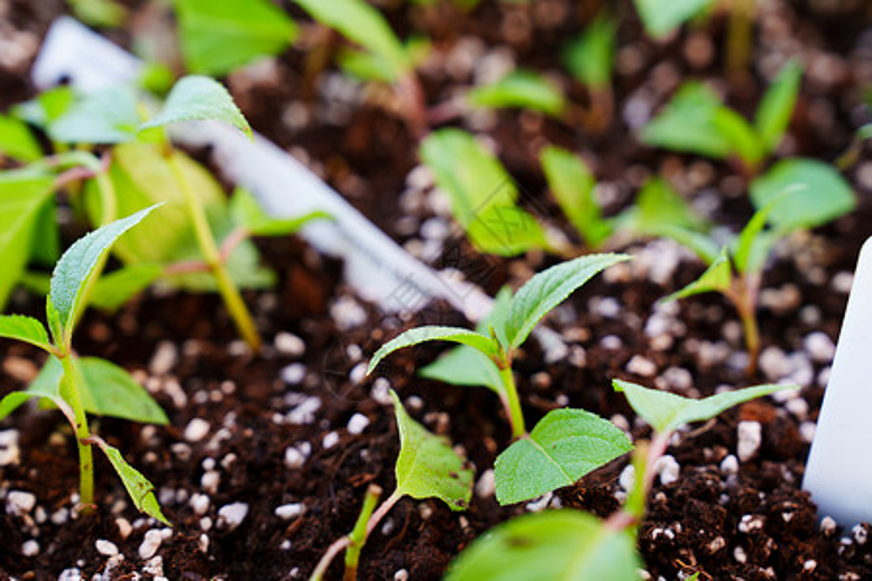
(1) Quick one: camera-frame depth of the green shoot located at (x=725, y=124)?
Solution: Somewhere near 27.1 cm.
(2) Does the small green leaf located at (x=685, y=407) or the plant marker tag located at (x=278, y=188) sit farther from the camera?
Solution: That would be the plant marker tag.
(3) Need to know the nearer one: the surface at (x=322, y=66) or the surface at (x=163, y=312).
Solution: The surface at (x=163, y=312), by the look of it.
